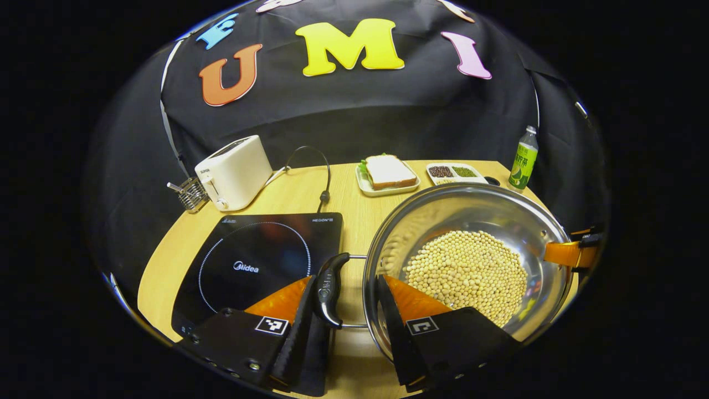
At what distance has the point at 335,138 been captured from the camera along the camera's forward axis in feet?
1.941

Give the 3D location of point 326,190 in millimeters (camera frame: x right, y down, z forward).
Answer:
(-62, -33, 413)

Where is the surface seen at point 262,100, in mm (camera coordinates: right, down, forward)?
(-333, -428, 485)

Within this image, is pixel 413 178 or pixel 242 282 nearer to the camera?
pixel 242 282

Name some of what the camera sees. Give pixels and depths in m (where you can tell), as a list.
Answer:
- steel pot (471, 221): 0.213 m
- plate (378, 192): 0.381 m
- small wire rack (191, 192)
- white toaster (234, 171): 0.354 m
- induction cooktop (260, 265): 0.205 m
- wooden table (343, 194): 0.414 m

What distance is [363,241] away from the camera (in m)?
0.291

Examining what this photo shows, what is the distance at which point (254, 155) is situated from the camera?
1.461 feet

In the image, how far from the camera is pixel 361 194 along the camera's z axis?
407 millimetres

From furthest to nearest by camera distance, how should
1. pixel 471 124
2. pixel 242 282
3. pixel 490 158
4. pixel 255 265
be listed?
pixel 490 158 → pixel 471 124 → pixel 255 265 → pixel 242 282

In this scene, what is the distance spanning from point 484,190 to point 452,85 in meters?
0.557

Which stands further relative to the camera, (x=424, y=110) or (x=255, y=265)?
(x=424, y=110)

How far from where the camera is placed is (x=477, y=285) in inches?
5.81

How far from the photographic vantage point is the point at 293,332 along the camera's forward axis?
0.204ft

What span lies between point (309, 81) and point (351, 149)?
33.4 centimetres

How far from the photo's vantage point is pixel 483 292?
135 mm

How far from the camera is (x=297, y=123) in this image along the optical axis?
1.809 feet

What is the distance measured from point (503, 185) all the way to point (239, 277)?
24.78 inches

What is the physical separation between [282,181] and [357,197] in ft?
0.859
